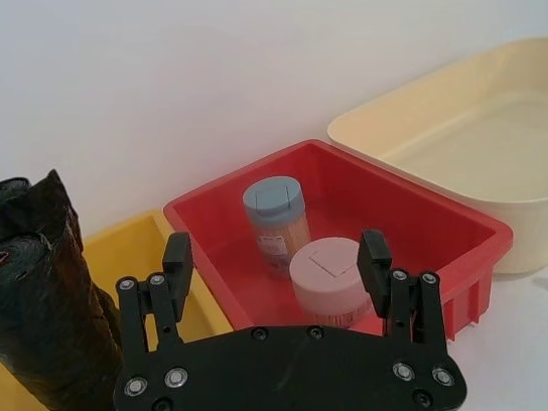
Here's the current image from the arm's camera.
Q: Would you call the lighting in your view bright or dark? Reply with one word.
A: Bright
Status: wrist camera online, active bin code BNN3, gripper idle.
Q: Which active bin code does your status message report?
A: The active bin code is BNN3.
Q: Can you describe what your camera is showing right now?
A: Black gripper fingers are in front of a red bin holding two lidded containers, with a yellow bin and a black roll to the left and a cream tub to the right.
Q: how about the blue lid seen at x=277, y=216, is it farther than 0.13m from the camera
A: Yes
